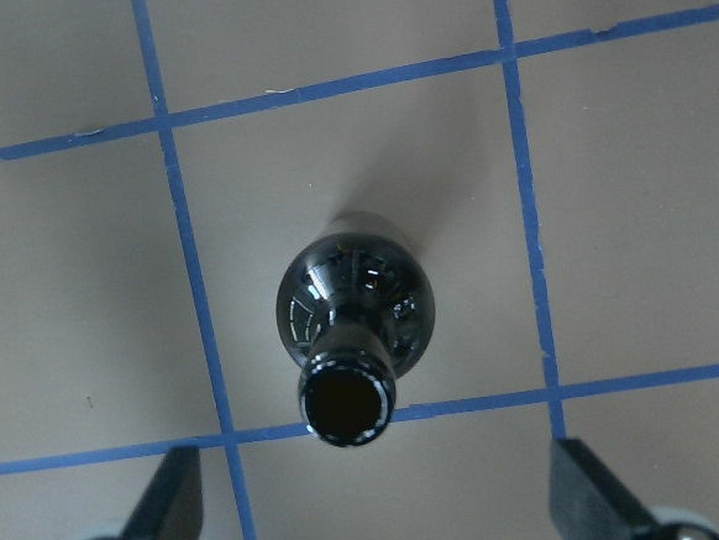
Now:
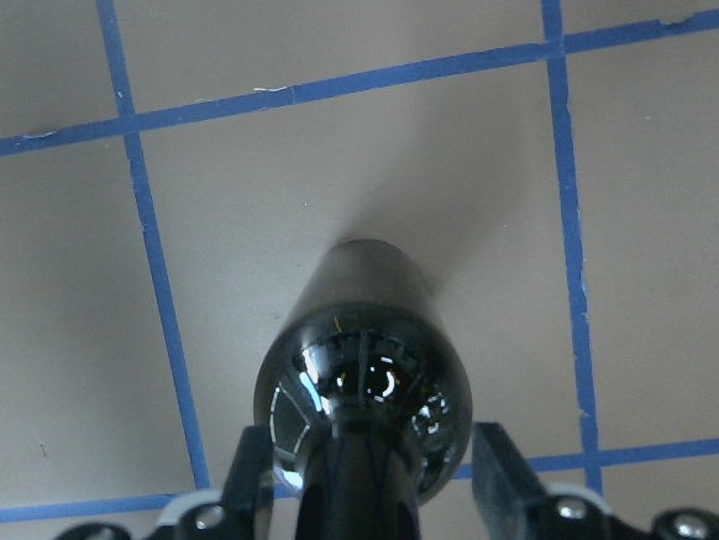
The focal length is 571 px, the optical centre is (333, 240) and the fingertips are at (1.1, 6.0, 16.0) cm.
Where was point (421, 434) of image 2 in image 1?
[397, 320]
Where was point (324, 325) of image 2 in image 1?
[323, 251]
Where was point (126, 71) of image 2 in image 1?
[161, 78]
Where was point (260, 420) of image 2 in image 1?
[283, 330]
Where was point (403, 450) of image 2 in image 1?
[381, 332]
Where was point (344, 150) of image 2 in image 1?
[340, 139]
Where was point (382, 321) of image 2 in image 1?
[370, 245]
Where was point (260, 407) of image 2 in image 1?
[281, 320]
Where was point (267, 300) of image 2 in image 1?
[279, 265]
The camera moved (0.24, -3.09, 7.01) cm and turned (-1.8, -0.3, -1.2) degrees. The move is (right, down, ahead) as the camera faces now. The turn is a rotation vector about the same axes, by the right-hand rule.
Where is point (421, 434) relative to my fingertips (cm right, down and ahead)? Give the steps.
In image 1: (397, 320)
Lens distortion: small
Without the rotation = (397, 320) rotated by (1.8, 0.3, 1.2) degrees = (398, 303)
Shift in y = 303 - 434 = -131 px
Pixels from centre = 303 - 240 = 63 px
Depth = (focal length * move down - pixels from centre * move ahead) / shift = (571 * (-3.09) - 63 * 7.01) / (-131) = (-1764.39 - 441.63) / (-131) = -2206.02 / (-131) = 16.8 cm
Right of the camera = (x - centre x) * depth / focal length = (421 - 333) * 16.8 / 571 = 2.6 cm
Down from the camera = (y - centre y) * depth / focal length = (434 - 240) * 16.8 / 571 = 5.7 cm
From the fingertips = (right, down, depth) - fingertips = (2.6, 5.7, 16.8) - (1.1, 6.0, 16.0) = (1.5, -0.3, 0.8) cm
Between the fingers? maybe
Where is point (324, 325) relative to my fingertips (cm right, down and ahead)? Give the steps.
In image 1: (323, 251)
Lens distortion: small
Without the rotation = (323, 251) rotated by (1.8, 0.3, 1.2) degrees = (326, 233)
Shift in y = 233 - 325 = -92 px
Pixels from centre = 233 - 240 = -7 px
Depth = (focal length * move down - pixels from centre * move ahead) / shift = (571 * (-3.09) - (-7) * 7.01) / (-92) = (-1764.39 - (-49.07)) / (-92) = -1715.32 / (-92) = 18.6 cm
Right of the camera = (x - centre x) * depth / focal length = (324 - 333) * 18.6 / 571 = -0.3 cm
Down from the camera = (y - centre y) * depth / focal length = (325 - 240) * 18.6 / 571 = 2.8 cm
From the fingertips = (right, down, depth) - fingertips = (-0.3, 2.8, 18.6) - (1.1, 6.0, 16.0) = (-1.4, -3.2, 2.6) cm
Between the fingers? no
